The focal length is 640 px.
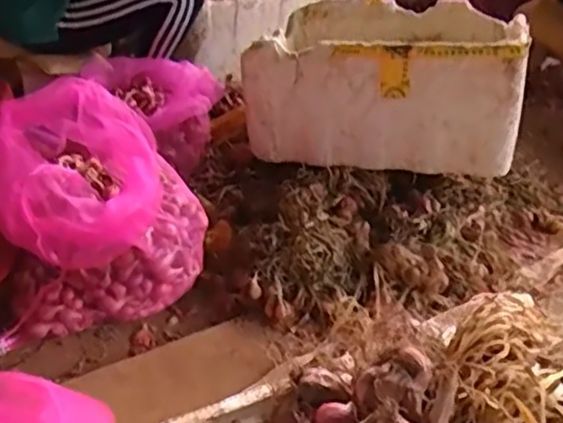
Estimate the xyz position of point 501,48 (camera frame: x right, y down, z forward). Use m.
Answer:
(0.414, -0.307, 1.224)

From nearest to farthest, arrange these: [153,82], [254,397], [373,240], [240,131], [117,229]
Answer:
[254,397] < [117,229] < [373,240] < [153,82] < [240,131]

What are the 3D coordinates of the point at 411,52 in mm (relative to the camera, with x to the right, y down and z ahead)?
(255, -313, 1271)

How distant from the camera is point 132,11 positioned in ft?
4.688

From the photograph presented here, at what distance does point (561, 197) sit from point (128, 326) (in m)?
1.088

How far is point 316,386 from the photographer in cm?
48.1

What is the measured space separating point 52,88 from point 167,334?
0.481 metres

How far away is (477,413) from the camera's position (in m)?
0.423

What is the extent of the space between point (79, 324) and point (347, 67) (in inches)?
28.82

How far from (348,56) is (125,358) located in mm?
740

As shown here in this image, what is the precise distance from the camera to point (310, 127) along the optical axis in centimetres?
140.8

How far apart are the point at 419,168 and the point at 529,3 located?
41.39 inches

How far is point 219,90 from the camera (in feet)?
5.063

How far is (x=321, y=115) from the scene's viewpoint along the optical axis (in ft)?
4.554

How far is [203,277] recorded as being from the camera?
119.3cm

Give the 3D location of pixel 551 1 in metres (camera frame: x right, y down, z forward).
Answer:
(0.890, -0.693, 2.156)

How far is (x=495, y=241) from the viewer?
1364 mm

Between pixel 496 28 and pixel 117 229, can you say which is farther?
pixel 496 28

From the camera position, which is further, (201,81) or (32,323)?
(201,81)

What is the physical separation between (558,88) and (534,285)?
1.191 metres

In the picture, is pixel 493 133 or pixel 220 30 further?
pixel 220 30

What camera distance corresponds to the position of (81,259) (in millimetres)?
1008

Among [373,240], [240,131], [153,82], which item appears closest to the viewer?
[373,240]
